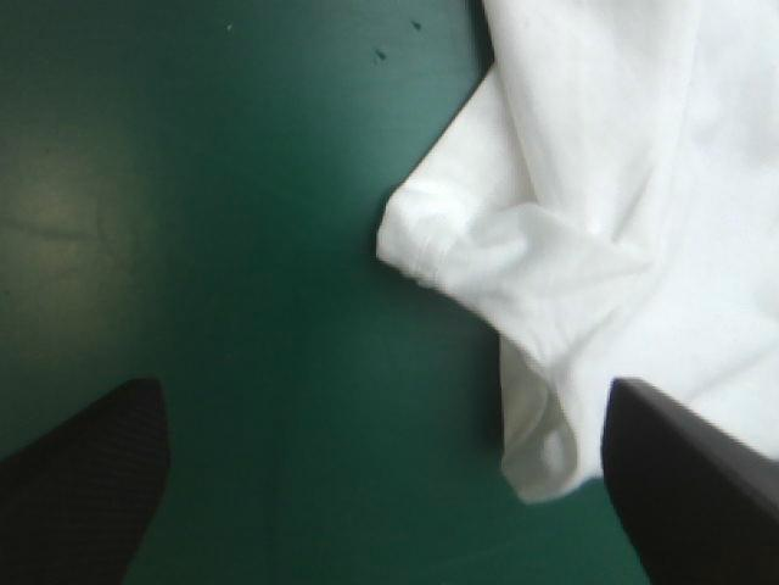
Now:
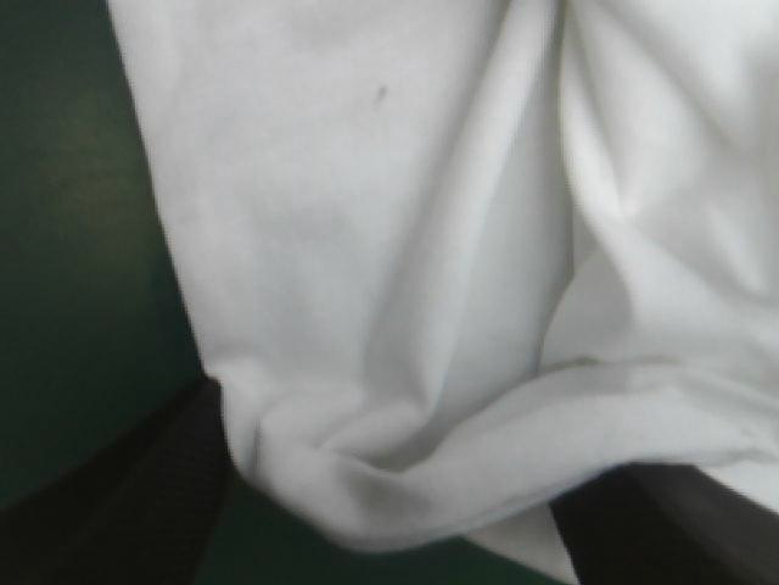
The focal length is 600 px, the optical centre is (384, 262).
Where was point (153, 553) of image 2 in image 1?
on the gripper
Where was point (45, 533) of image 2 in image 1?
on the gripper
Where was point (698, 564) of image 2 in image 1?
on the gripper
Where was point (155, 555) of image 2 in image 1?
on the gripper
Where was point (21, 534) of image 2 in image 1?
on the gripper
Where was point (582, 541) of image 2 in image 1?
on the gripper
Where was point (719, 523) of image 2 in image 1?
on the gripper
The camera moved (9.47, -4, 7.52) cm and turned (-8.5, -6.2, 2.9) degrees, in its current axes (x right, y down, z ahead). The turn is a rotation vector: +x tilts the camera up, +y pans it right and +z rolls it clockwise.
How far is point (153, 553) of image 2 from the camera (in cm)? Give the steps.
In image 1: it moves with the camera, so can't triangulate
Estimated depth ≈ 8.6 cm
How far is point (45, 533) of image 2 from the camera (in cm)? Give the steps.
In image 1: it moves with the camera, so can't triangulate
Estimated depth ≈ 6.8 cm
